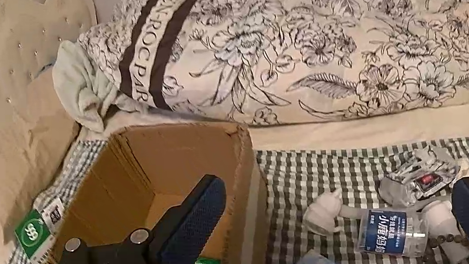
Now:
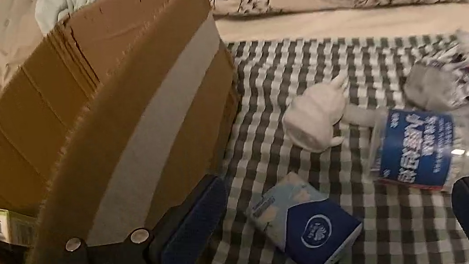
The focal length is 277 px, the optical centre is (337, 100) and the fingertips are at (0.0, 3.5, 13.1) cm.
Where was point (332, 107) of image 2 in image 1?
[333, 209]
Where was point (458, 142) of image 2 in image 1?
[409, 229]
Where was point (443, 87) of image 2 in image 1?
[402, 194]
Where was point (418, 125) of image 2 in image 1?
[385, 221]
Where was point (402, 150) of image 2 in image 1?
[377, 236]
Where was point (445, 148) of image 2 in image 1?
[402, 233]
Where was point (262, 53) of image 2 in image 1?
[276, 161]
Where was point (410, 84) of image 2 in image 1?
[382, 188]
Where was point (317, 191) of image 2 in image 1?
[328, 260]
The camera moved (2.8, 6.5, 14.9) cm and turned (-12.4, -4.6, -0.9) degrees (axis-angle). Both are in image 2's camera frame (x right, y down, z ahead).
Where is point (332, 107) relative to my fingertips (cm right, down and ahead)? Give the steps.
Match in image 1: (333, 209)
Lens distortion: too large to triangulate
Depth ~ 23.9 cm
Right of the camera = (x - centre x) * depth / focal length = (332 - 337) * 23.9 / 277 = -0.4 cm
Down from the camera = (y - centre y) * depth / focal length = (107 - 100) * 23.9 / 277 = 0.6 cm
From the fingertips = (right, down, depth) - fingertips = (-0.4, 0.6, 23.9) - (0.0, 3.5, 13.1) = (-0.4, -2.9, 10.8) cm
Would closing now pinch that exact spot? no
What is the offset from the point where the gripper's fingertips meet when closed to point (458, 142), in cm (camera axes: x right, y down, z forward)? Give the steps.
Match in image 1: (409, 229)
Lens distortion: large, but it mostly cancels out here
Corrected for the turn = (409, 229) rotated by (12.4, 4.6, 0.9) degrees = (426, 165)
Disparity in x = 426 - 458 = -32 px
Pixels from centre = 426 - 337 = 89 px
Depth = (focal length * move right - pixels from centre * move ahead) / disparity = (277 * 2.8 - 89 * 14.9) / (-32) = (775.6 - 1326.1) / (-32) = -550.5 / (-32) = 17.2 cm
Right of the camera ~ 8.1 cm
Down from the camera ~ 2.8 cm
From the fingertips = (right, down, depth) - fingertips = (8.1, 2.8, 17.2) - (0.0, 3.5, 13.1) = (8.1, -0.7, 4.1) cm
Would closing now pinch that exact spot? no
